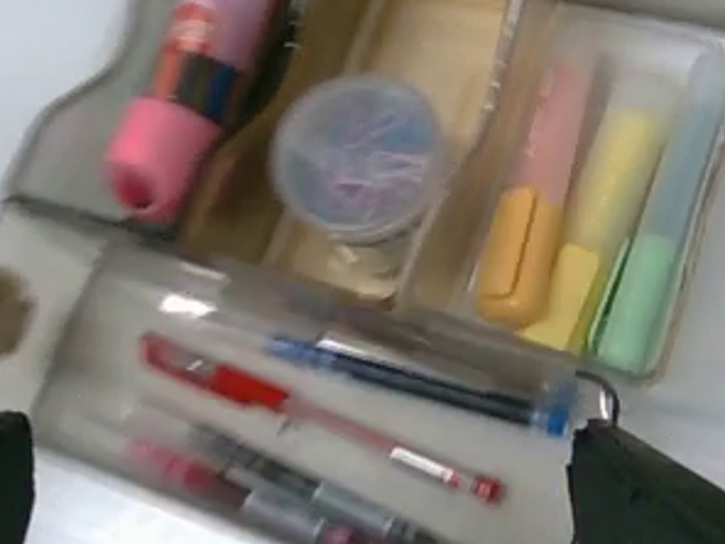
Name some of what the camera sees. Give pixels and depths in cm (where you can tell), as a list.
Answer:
- pink stubby cylinder [197, 55]: 37.3 cm
- purple round pot [363, 158]: 33.3 cm
- long clear tray [23, 258]

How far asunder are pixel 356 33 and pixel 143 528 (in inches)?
8.42

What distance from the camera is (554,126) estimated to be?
0.367m

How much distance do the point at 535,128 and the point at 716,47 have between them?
0.241 ft

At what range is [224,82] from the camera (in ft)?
1.222

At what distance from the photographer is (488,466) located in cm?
33.2

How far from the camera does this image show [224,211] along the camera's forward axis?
33.5cm

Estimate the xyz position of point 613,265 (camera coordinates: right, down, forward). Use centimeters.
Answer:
(8.8, -0.2, 33.9)

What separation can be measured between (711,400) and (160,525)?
0.203 m

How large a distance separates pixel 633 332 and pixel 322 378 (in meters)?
0.113

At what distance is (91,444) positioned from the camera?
372mm

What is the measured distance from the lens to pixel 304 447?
0.350 metres

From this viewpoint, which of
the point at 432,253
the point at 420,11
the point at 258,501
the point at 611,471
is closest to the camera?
the point at 611,471

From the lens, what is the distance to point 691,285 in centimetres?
33.8

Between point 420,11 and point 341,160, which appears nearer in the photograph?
point 341,160

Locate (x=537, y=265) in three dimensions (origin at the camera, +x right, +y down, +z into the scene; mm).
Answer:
(60, -2, 335)

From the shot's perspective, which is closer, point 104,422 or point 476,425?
point 476,425

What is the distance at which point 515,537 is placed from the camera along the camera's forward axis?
1.058 ft
